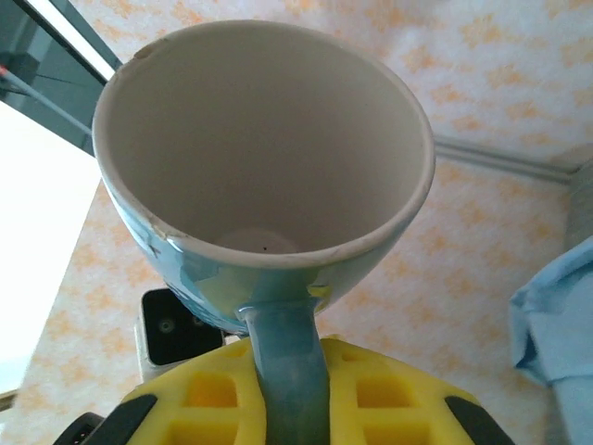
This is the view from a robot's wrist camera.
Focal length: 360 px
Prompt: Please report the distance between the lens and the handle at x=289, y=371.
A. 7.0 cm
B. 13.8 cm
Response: A.

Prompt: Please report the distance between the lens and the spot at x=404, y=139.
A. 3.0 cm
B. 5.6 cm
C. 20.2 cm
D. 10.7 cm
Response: D.

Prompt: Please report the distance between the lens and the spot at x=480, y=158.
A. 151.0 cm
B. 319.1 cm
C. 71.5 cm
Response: C.

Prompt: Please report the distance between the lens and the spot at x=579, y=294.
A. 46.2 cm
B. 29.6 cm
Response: A.

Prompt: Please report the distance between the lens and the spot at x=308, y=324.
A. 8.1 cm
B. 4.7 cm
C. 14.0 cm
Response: A.

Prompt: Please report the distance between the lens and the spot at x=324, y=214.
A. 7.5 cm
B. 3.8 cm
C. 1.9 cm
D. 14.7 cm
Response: D.

